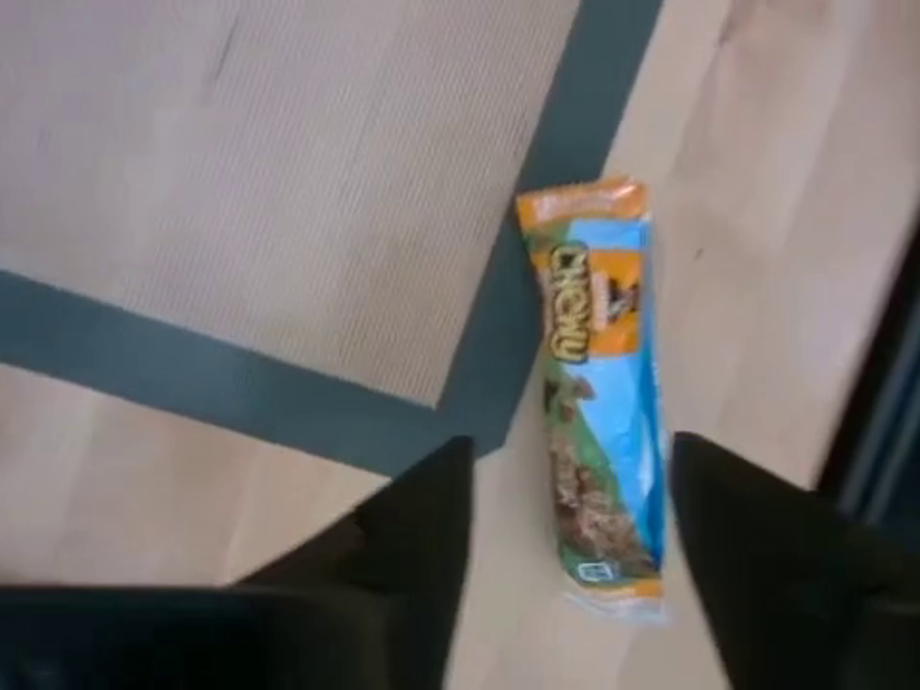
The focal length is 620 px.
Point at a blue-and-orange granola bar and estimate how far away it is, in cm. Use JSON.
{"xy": [602, 414], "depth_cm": 16.0}
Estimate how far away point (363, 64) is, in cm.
16.4
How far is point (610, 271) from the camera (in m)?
0.157
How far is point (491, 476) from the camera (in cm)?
18.4
